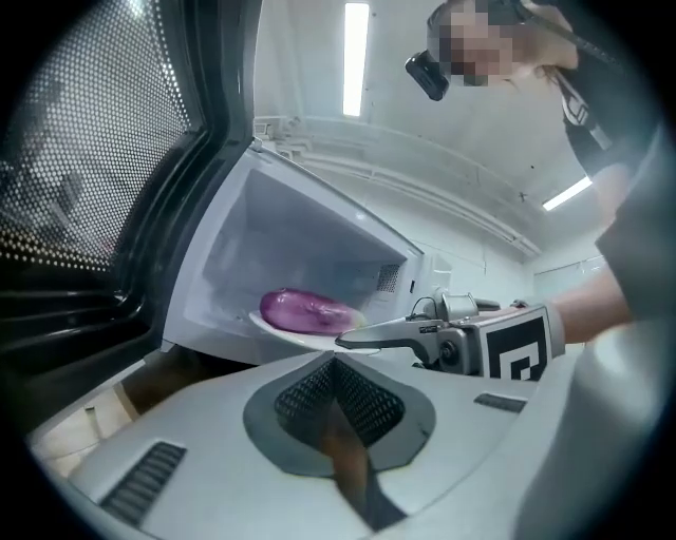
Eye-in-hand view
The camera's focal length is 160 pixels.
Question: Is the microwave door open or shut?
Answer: It is open.

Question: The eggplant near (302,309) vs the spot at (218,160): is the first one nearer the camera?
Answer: Nope

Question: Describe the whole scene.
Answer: A wide fisheye view looks into a white microwave, where a shiny purple eggplant rests on a white plate. A person with a blurred face leans in from the right, holding a grey gripper device near the plate. The room behind has white walls, pipes near the ceiling and bright strip lights.

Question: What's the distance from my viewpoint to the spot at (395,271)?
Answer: The z-distance from the camera to the spot at (395,271) is 0.287 m.

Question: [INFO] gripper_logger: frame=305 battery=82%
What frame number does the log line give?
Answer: The log line gives frame number 305.

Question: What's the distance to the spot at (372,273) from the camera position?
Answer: In camera coordinates, the spot at (372,273) has a depth of 0.339 m.

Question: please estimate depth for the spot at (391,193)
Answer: The spot at (391,193) sits 2.541 m from the camera.

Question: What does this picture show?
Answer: A person uses a hand-held gripper at a microwave with a purple eggplant on a white plate.

